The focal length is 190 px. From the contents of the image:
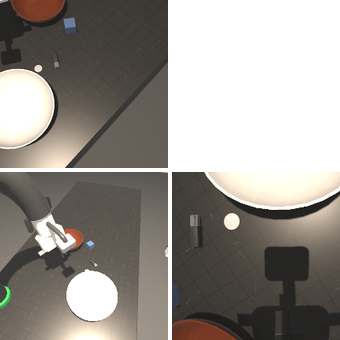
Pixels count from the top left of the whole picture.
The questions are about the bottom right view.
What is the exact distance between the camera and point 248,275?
239 mm

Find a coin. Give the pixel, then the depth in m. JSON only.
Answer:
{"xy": [231, 221], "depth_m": 0.230}

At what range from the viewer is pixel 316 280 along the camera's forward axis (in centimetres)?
22.0

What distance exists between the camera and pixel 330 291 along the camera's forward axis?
0.218 meters

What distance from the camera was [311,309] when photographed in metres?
0.227

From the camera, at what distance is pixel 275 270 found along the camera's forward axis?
0.754 ft

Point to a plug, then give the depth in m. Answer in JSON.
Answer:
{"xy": [195, 231], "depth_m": 0.232}

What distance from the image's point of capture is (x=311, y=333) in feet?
0.764

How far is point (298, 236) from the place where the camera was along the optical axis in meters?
0.216
